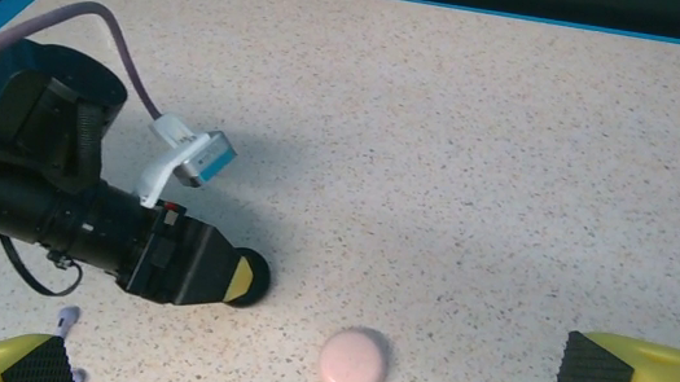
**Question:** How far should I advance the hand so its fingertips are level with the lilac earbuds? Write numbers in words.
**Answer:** twenty-six centimetres

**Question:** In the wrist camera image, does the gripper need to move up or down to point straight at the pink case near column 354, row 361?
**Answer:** down

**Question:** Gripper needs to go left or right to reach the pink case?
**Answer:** right

